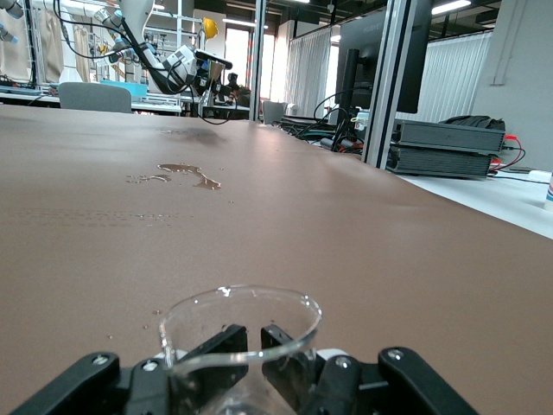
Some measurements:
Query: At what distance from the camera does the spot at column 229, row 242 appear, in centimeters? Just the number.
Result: 30.9
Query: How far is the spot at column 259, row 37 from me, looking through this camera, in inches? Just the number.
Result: 64.2
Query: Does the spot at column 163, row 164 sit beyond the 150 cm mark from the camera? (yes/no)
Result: no
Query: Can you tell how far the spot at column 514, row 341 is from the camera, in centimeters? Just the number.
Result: 21.1
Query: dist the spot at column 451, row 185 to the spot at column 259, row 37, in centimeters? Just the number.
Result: 129.9
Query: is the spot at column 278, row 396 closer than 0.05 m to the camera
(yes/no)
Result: no
